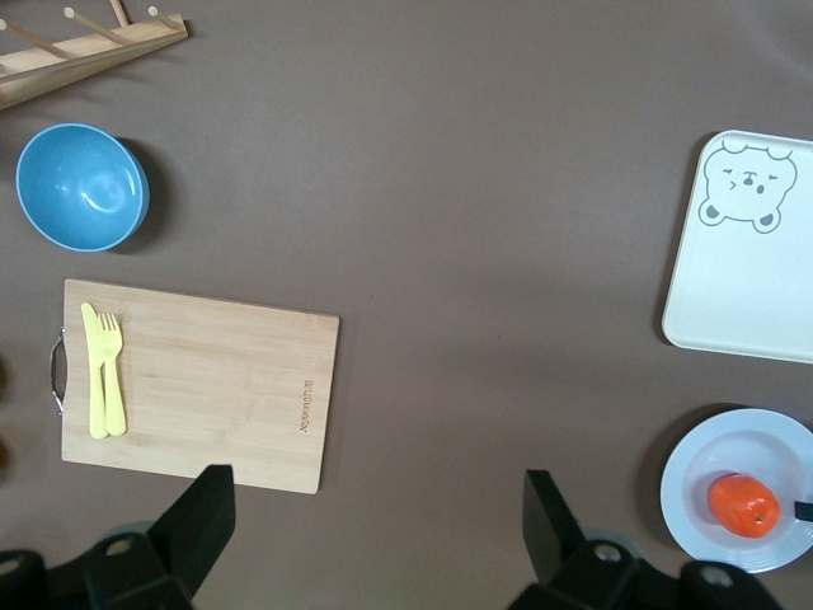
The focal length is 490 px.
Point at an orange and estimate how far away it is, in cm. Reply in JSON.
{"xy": [743, 505], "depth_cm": 62.5}
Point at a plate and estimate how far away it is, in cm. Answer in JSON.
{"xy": [760, 444], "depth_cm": 64.8}
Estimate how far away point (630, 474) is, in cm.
66.3
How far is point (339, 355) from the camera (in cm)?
62.0
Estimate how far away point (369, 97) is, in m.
0.565
